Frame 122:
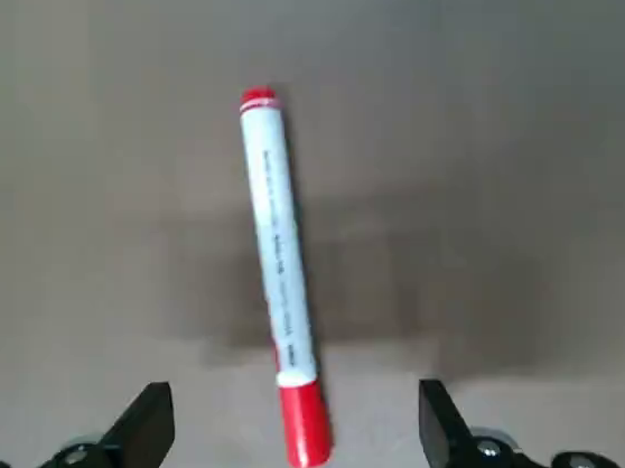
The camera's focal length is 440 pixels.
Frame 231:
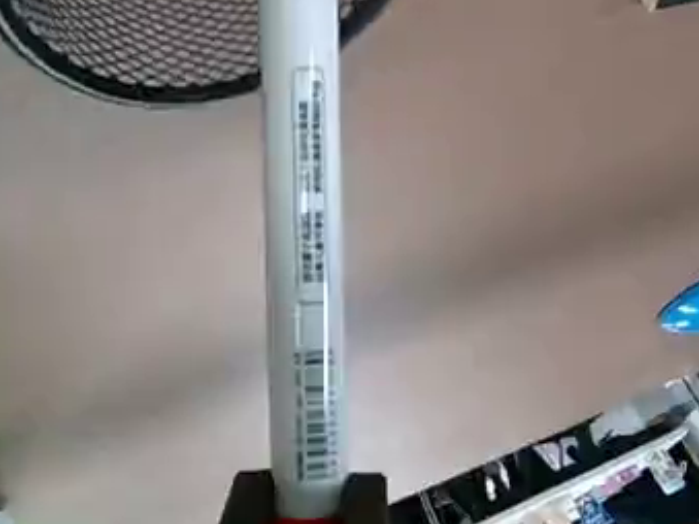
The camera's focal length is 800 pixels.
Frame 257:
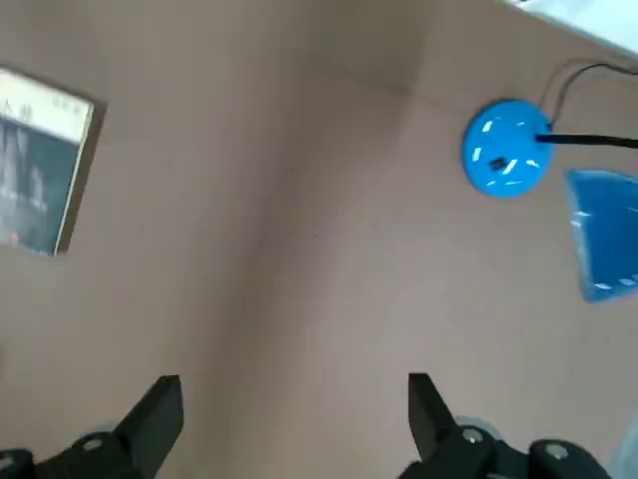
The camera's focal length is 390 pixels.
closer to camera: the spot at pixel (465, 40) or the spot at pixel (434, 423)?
spot at pixel (434, 423)
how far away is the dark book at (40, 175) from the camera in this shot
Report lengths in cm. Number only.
48.9
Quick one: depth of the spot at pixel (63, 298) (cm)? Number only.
54.1
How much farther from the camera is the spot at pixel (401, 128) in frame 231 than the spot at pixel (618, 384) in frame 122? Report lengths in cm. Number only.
25.6
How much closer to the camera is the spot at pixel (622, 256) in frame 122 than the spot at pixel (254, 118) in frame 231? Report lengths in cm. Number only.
20.3
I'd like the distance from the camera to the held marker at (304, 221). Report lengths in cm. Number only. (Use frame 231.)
14.7
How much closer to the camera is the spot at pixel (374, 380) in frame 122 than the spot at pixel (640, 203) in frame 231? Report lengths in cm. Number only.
45.3
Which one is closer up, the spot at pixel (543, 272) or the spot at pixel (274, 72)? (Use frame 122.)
spot at pixel (543, 272)
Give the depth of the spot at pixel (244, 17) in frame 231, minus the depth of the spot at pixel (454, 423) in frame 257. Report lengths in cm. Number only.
8.3
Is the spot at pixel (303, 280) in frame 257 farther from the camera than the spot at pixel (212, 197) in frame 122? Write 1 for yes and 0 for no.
1
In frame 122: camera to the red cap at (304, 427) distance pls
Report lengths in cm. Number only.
15.4
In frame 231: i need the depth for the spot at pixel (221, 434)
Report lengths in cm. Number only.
67.9
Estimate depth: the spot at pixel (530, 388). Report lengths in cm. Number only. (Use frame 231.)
99.5
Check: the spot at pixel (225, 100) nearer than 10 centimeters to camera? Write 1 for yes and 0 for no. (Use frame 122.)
0
